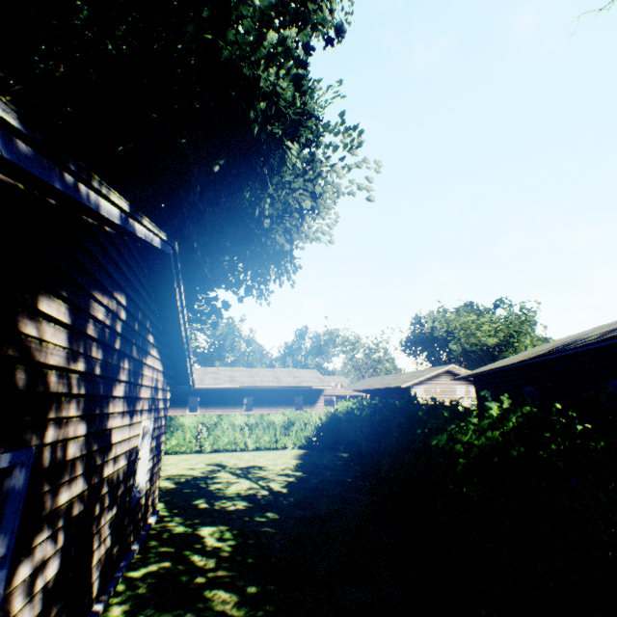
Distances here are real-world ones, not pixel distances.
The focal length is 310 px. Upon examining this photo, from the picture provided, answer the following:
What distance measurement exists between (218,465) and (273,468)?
9.69 ft

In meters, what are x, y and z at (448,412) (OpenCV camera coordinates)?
(2.08, 1.54, 4.58)

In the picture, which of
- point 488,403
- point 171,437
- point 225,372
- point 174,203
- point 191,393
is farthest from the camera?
point 225,372

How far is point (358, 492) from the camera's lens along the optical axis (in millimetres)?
10758

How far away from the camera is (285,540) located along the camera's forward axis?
7.07 metres

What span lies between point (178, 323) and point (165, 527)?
5.24 meters

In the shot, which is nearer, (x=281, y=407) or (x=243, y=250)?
(x=243, y=250)

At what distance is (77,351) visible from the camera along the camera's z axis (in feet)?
11.5

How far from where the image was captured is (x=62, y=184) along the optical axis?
2045 mm

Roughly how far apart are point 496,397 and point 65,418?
1994 cm

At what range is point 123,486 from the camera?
18.2 ft

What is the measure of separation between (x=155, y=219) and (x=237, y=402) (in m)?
21.4

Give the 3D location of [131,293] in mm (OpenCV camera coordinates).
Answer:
(-3008, -254, 5246)

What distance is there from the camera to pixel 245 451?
19.6m

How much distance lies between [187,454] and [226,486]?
849cm

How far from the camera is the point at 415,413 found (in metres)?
5.58

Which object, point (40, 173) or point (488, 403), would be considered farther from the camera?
point (488, 403)

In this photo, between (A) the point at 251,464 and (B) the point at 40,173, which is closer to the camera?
(B) the point at 40,173

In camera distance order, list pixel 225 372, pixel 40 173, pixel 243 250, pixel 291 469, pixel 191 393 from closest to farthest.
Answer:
pixel 40 173, pixel 243 250, pixel 291 469, pixel 191 393, pixel 225 372

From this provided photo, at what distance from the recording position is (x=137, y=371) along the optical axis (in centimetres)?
589

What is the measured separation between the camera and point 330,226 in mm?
17219

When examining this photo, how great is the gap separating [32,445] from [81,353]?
1.10 metres

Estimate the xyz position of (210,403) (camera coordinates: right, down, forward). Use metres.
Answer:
(-9.23, 8.96, 29.11)
